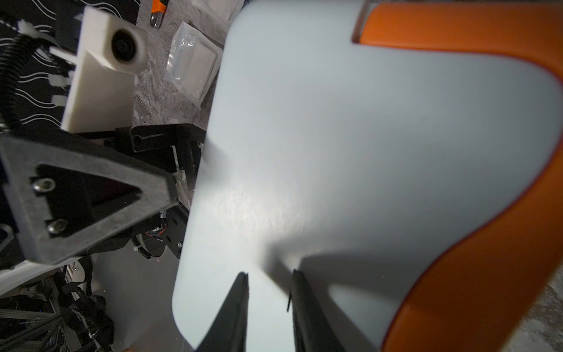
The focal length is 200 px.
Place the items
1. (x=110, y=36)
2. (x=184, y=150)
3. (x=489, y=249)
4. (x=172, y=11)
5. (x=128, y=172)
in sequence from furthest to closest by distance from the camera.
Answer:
(x=172, y=11) > (x=184, y=150) > (x=110, y=36) > (x=128, y=172) > (x=489, y=249)

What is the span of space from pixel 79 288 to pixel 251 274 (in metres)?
0.75

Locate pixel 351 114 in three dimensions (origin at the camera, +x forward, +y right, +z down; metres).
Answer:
(0.076, 0.030, -0.021)

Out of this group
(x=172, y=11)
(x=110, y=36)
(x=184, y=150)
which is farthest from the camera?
(x=172, y=11)

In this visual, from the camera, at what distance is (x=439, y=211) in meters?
0.07

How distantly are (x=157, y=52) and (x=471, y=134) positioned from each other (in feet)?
1.46

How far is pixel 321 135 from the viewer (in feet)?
0.27

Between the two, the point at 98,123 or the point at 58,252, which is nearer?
the point at 58,252

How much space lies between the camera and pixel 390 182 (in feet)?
0.24

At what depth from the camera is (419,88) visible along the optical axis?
0.216ft

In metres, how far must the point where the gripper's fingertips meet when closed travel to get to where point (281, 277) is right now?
0.005

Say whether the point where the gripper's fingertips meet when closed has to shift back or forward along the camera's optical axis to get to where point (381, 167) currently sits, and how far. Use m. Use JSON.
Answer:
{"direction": "back", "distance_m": 0.022}

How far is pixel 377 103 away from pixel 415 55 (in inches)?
0.69

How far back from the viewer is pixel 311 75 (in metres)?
0.08

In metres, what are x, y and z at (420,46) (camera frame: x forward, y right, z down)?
(0.066, 0.049, -0.039)

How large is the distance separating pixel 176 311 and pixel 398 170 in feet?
0.52

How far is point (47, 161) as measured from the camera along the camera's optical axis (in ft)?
0.31

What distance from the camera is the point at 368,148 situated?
2.93 inches

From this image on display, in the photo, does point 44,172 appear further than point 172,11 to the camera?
No

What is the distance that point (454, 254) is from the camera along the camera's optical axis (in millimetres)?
67

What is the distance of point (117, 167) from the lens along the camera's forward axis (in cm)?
9.6

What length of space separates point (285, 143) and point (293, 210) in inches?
1.16

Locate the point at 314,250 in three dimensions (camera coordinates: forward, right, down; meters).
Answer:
(0.090, 0.019, 0.033)

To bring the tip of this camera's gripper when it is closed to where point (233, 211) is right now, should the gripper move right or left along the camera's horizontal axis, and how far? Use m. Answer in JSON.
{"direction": "left", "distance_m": 0.023}

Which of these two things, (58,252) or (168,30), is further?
(168,30)

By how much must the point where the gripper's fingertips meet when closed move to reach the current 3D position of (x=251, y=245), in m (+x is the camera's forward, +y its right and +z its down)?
(0.011, -0.012, -0.014)

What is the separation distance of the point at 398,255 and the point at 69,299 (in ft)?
2.80
